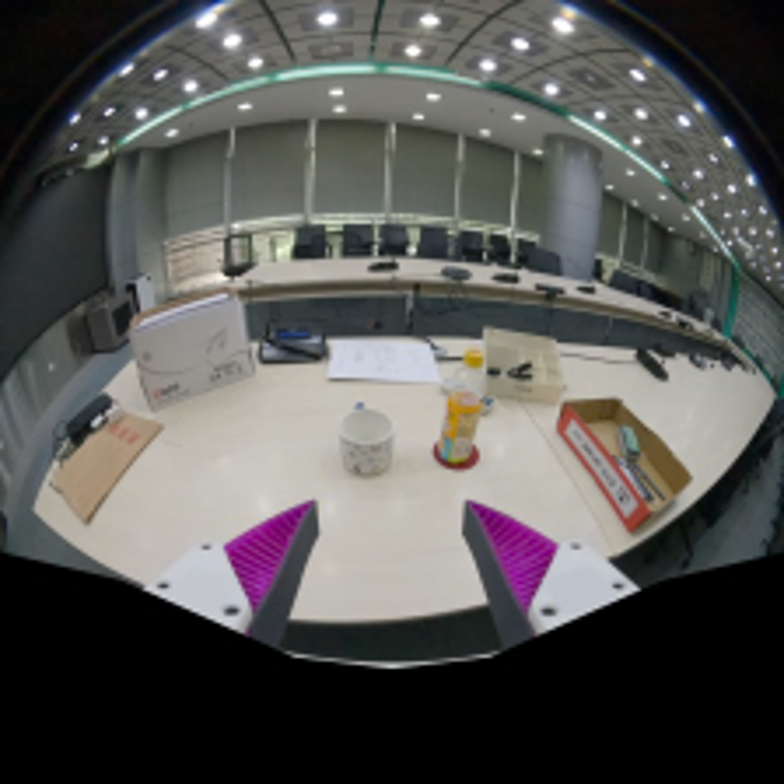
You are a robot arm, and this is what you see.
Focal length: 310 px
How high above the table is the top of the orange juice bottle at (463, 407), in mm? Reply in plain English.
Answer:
Its top is 150 millimeters up.
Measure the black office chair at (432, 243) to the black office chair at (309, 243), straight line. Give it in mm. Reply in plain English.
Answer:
Somewhere around 2033 millimeters.
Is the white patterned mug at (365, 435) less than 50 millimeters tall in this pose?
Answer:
no
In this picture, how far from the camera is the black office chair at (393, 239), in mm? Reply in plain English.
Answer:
4740 millimeters, roughly.
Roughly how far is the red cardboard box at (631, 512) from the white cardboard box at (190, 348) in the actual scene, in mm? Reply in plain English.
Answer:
About 1002 millimeters.
